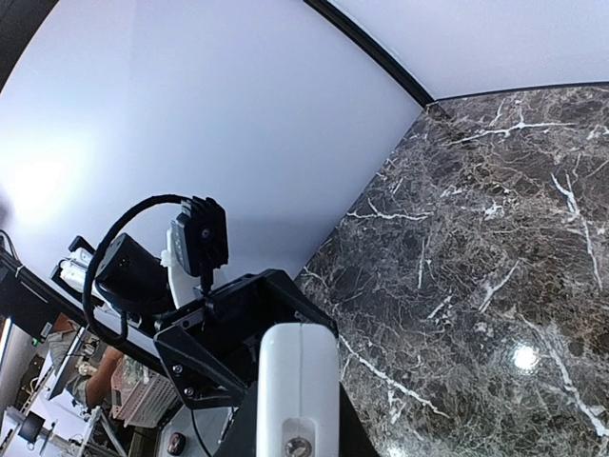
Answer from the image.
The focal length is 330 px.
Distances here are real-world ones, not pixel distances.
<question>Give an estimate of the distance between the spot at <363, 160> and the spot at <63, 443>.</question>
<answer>3459 mm</answer>
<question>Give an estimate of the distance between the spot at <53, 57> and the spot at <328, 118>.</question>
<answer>714 mm</answer>
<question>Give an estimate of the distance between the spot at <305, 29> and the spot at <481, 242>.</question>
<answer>626 mm</answer>
